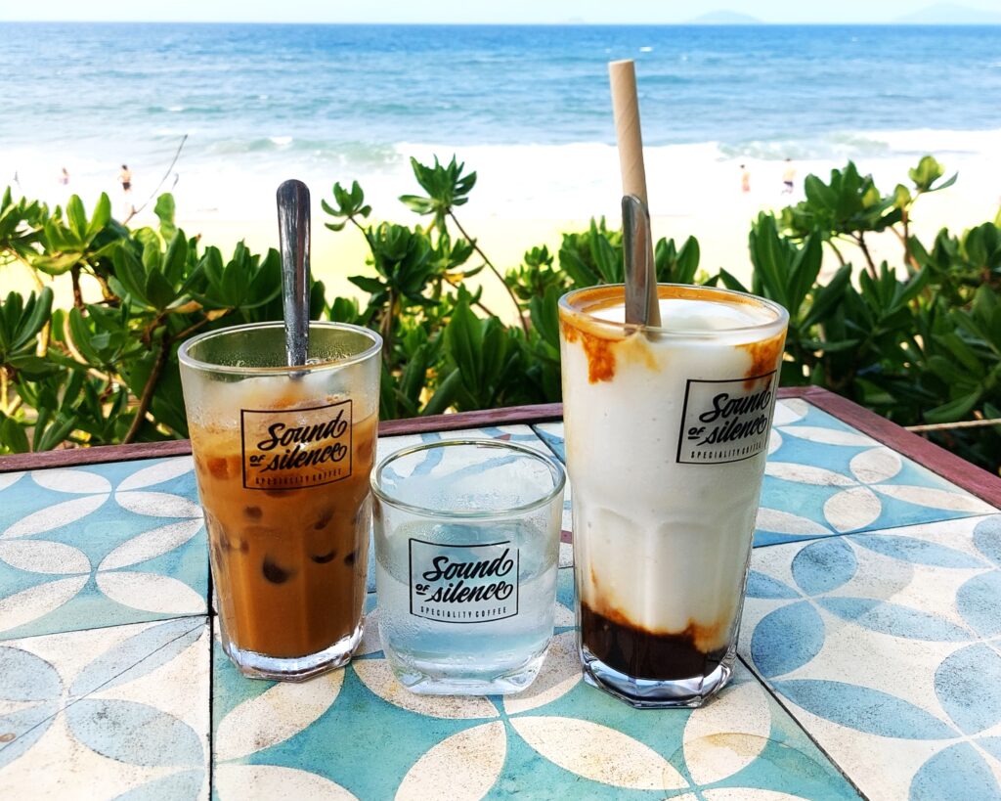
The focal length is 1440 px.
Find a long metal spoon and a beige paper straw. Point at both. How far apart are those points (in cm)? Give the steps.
Long metal spoon: pixel (295, 268), depth ≈ 54.9 cm
Beige paper straw: pixel (634, 188), depth ≈ 50.9 cm
Difference across the image ≈ 12.8 cm
Depth difference = 54.9 - 50.9 = 4.0 cm
Straight-line distance = sqrt(difference across the image^2 + depth difference^2) = sqrt(12.8^2 + 4.0^2) = 13.4 cm
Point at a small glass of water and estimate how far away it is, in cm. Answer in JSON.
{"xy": [467, 563], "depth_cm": 53.6}
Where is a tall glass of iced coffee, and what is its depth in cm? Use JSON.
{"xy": [665, 479], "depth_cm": 52.8}
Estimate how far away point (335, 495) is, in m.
0.560
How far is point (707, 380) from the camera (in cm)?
51.0
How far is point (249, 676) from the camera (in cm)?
57.2
